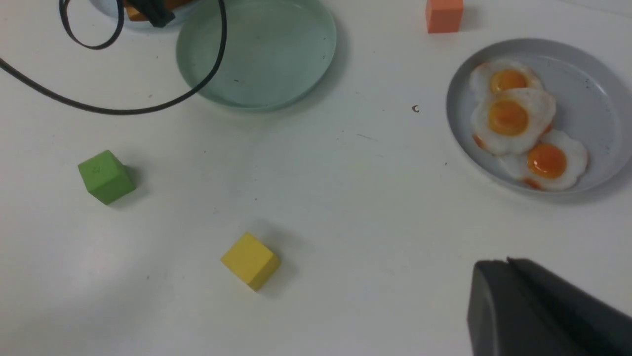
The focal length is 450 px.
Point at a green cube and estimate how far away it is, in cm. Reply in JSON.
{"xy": [108, 183], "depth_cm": 44.4}
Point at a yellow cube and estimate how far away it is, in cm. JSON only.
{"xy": [249, 258], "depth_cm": 39.9}
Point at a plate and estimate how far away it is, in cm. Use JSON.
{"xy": [586, 88], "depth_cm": 48.7}
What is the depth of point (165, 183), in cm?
47.4
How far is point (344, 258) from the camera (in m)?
0.43
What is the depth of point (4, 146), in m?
0.51
